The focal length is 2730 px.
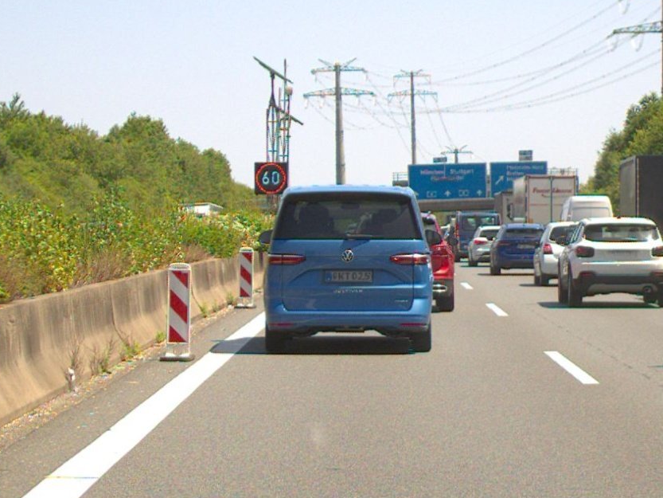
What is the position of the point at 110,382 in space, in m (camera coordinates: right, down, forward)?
(-1.99, 1.19, 24.59)

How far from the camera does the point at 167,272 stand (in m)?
33.8

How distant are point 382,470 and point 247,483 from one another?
1115 mm

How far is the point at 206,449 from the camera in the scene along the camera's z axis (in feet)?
58.3

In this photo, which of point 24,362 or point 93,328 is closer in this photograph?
point 24,362

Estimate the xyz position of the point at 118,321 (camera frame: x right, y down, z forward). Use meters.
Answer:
(-2.14, 0.73, 27.52)

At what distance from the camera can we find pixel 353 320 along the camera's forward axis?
2977 cm

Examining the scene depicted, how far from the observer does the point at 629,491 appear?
1533 cm

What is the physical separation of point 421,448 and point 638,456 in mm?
1484

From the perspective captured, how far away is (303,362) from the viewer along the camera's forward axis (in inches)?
1099

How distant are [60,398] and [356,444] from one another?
12.8 feet

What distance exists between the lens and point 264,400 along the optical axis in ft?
73.6

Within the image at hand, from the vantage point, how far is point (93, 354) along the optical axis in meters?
24.6

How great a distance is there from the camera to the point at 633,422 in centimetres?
2001

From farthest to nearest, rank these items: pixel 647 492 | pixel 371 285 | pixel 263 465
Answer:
pixel 371 285 → pixel 263 465 → pixel 647 492

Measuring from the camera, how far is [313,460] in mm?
17034

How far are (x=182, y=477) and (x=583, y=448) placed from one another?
3.22 meters

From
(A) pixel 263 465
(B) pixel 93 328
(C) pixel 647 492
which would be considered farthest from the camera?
(B) pixel 93 328

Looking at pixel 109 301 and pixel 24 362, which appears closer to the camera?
pixel 24 362

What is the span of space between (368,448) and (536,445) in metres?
1.14

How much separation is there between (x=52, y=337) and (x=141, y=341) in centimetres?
655

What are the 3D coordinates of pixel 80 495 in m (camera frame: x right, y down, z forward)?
(-1.36, 1.33, 14.81)

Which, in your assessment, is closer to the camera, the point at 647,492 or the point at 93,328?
the point at 647,492
